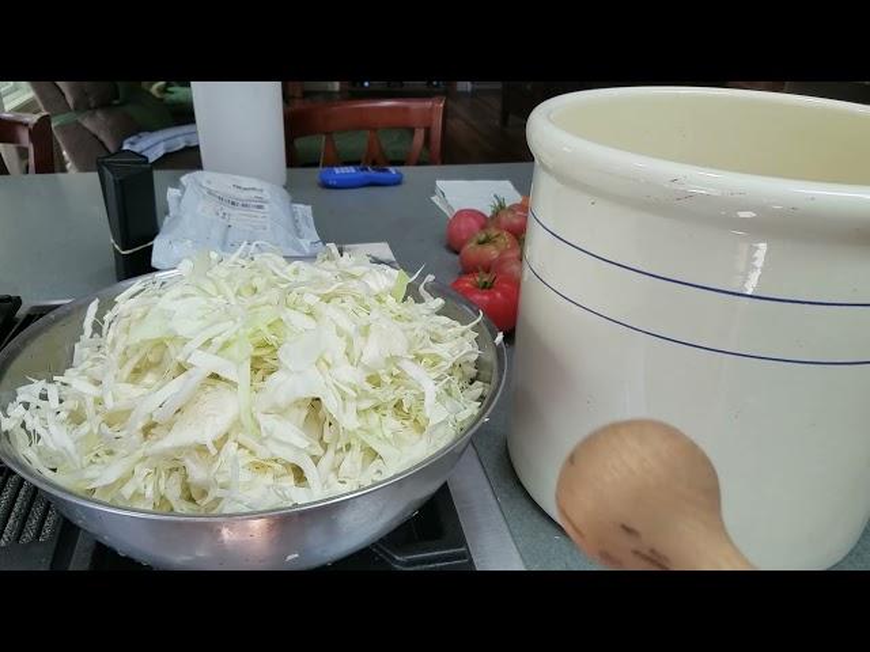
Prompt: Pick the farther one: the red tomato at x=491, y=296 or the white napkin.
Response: white napkin

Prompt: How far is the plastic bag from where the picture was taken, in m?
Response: 1.413

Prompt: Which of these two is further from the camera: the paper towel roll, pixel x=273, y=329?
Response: paper towel roll

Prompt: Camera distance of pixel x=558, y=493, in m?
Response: 0.995

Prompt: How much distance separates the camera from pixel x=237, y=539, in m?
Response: 0.875

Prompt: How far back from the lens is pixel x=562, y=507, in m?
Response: 0.995

